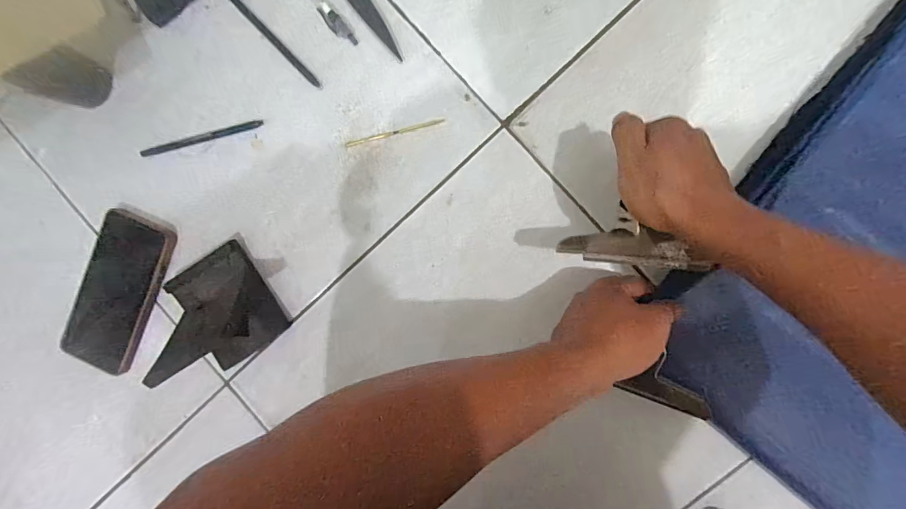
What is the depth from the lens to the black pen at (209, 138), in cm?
43.4
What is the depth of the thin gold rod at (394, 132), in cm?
41.3
